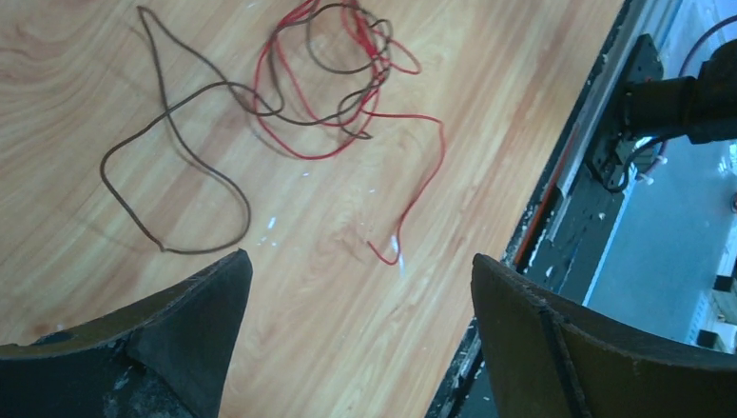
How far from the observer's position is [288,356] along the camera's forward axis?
0.27 metres

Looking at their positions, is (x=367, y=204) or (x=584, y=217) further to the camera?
(x=584, y=217)

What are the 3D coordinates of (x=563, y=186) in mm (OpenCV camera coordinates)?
(208, -24, 441)

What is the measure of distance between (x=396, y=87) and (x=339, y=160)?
73 mm

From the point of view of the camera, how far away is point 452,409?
37.4 cm

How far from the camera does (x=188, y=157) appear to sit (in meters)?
0.23

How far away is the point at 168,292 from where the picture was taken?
10.1cm

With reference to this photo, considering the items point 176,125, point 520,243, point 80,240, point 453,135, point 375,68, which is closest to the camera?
point 80,240

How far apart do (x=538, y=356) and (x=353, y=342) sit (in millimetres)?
221

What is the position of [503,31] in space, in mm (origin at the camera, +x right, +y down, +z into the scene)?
(120, -158, 368)

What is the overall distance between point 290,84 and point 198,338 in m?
0.19

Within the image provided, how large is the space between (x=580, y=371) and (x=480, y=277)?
62mm

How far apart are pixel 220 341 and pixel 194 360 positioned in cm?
1.8

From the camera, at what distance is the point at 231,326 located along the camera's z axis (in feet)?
0.42

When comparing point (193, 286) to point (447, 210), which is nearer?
point (193, 286)

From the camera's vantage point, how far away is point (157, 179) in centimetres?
21.7

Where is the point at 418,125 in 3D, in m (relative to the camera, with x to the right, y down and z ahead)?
(0.039, -0.065, 0.320)

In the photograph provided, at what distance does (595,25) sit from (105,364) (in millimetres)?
539

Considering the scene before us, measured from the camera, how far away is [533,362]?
0.317 ft

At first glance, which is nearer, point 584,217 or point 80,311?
point 80,311

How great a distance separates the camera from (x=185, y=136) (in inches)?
8.81

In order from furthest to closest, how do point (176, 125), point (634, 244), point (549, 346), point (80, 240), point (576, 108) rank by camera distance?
point (634, 244) → point (576, 108) → point (176, 125) → point (80, 240) → point (549, 346)

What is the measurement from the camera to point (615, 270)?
0.52 meters
